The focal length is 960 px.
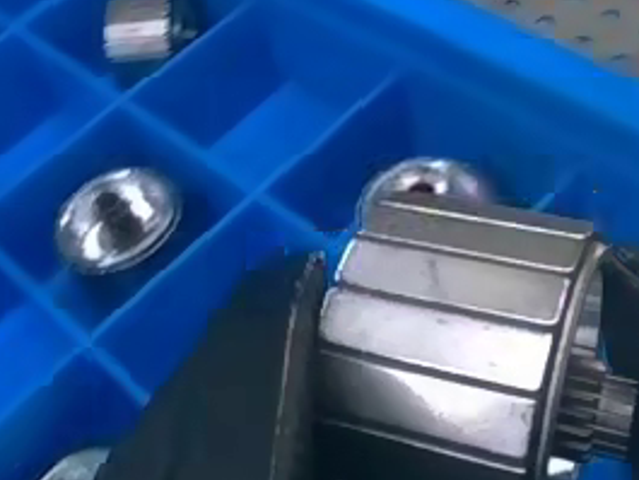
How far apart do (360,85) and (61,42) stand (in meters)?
0.100

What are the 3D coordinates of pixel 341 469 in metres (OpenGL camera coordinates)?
(0.002, -0.021, -0.085)

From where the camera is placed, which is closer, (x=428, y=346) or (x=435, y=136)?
(x=428, y=346)

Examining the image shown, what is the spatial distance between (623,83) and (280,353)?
0.475 ft

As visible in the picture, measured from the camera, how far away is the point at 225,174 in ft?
0.758

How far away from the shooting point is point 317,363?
85 mm

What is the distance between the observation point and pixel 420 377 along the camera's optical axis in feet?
0.262

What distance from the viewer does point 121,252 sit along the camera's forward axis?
0.766 ft

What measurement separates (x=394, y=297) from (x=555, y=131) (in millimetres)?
134

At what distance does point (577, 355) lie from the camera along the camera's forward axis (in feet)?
0.275

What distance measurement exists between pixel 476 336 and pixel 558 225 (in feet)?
0.050

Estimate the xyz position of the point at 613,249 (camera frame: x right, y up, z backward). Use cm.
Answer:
(2.9, -0.1, -9.2)

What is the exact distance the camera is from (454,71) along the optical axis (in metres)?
0.221

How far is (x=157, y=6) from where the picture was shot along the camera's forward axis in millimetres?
278

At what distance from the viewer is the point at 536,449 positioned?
0.075m

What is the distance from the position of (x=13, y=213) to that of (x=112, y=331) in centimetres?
5.6

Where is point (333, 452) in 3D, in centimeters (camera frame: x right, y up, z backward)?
(0.1, -1.9, -8.5)

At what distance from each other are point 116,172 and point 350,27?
0.236 feet

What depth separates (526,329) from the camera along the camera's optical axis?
3.11 inches
